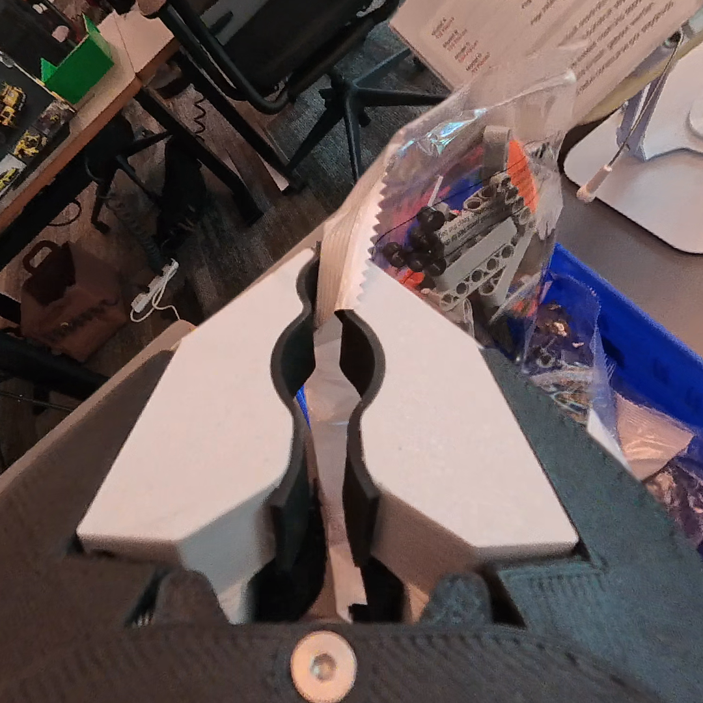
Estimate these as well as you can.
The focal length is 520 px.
the point at (252, 527) distance from viewpoint = 0.07 metres.
closer to viewer the point at (64, 409) vs the point at (203, 105) = The point at (64, 409).
closer to viewer the point at (120, 159) vs the point at (690, 239) = The point at (690, 239).
